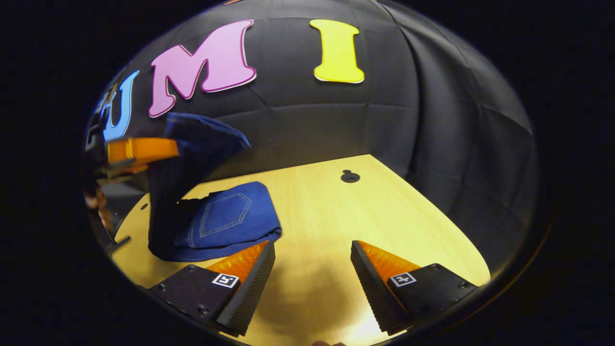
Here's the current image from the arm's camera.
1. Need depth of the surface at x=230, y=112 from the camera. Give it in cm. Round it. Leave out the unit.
34
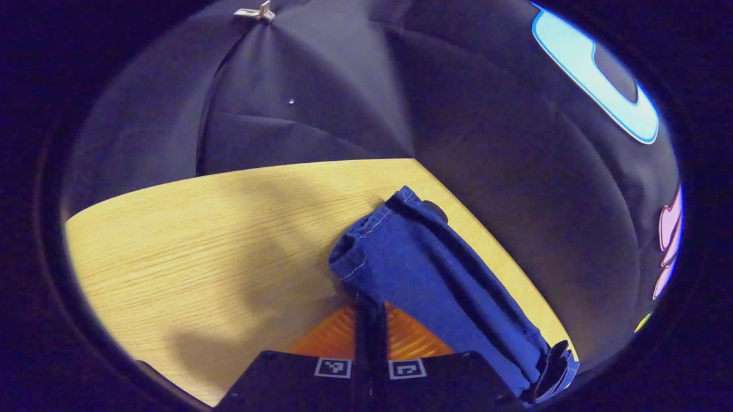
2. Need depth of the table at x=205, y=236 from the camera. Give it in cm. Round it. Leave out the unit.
13
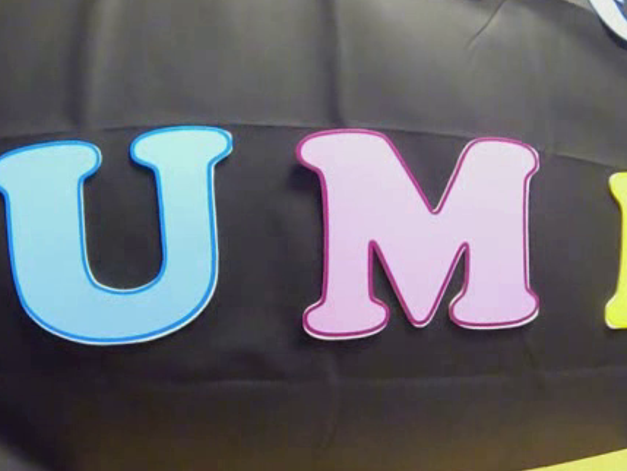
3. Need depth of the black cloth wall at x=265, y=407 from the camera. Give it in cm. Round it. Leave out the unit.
61
